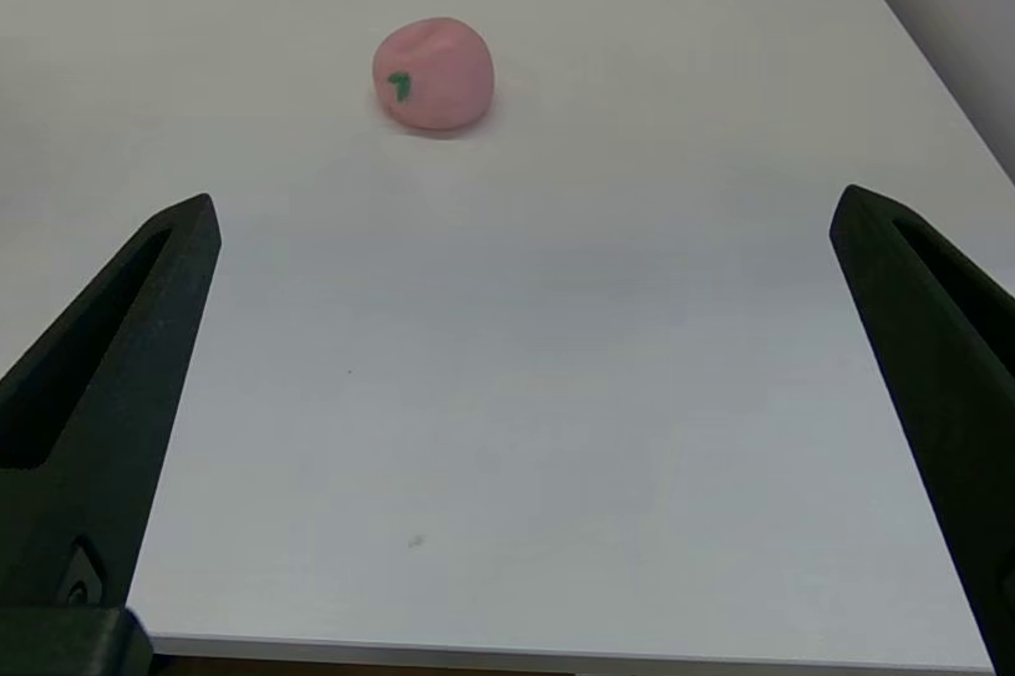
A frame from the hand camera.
Prompt: I'm wondering whether the peach located at [432, 74] is less wide than 0.087 meters. Answer yes or no.
Response: yes

Prompt: At what distance from the camera does the peach located at [432, 74] appear? Reply in plain English.
Response: Roughly 0.408 meters.

Prompt: At what distance from the camera does the table located at [26, 172] appear? Reply in plain English.
Response: About 0.398 meters from the camera.

